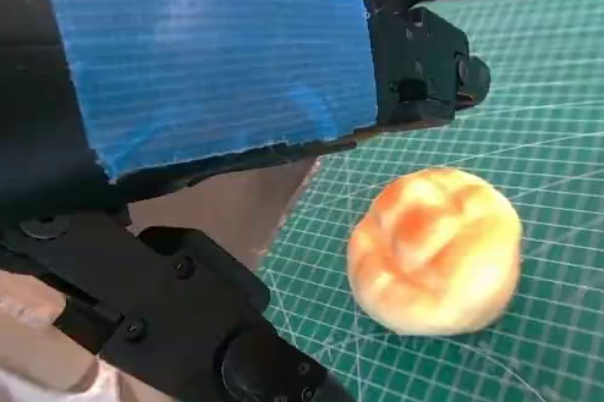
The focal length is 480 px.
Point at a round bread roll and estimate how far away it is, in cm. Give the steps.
Pixel: (435, 244)
Edges: (347, 251), (520, 251)
Size in the image = 520 - 347 = 173 px
Physical size ≈ 7.4 cm
Depth = focal length · physical size / size in the image = 480 · 7.4 / 173 = 20.5 cm
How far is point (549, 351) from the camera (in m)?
0.192
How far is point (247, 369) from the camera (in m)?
0.092
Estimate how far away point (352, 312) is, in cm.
23.9
